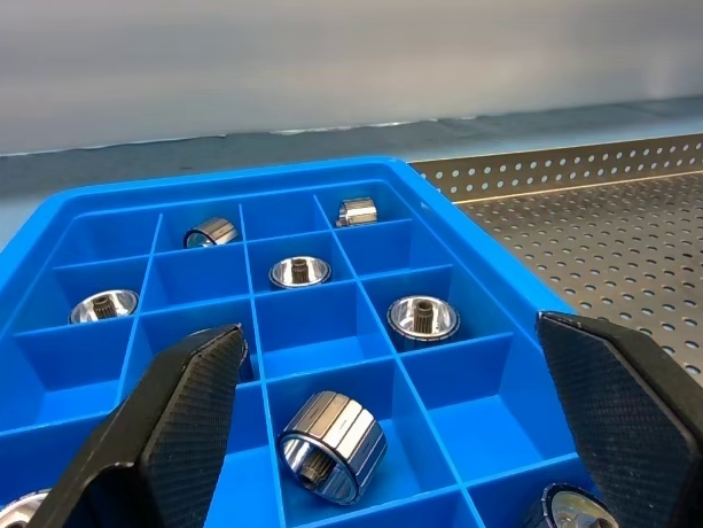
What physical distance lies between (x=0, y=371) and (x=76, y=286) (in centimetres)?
7.2

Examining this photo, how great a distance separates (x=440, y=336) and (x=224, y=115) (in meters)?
0.466

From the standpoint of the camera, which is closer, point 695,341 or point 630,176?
point 695,341

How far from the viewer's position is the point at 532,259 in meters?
0.393

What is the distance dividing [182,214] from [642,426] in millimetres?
286

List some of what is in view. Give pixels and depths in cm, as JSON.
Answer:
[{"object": "shiny metal rollers", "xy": [333, 445], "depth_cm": 16.3}]

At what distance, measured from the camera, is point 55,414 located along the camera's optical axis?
0.209 m

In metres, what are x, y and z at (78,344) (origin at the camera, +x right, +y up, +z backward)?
(-0.131, -0.039, -0.213)

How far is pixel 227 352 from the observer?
0.092m

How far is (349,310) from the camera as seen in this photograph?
254 millimetres

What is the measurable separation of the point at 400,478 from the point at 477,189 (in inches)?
14.15

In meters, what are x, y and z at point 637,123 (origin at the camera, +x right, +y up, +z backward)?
(0.415, 0.205, -0.657)

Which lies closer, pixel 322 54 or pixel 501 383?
pixel 501 383

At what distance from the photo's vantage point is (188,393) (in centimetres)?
7.2

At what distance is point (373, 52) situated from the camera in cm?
58.0

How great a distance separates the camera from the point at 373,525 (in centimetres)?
13.5

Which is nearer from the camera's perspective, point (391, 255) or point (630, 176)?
point (391, 255)

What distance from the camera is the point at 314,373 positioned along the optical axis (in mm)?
190
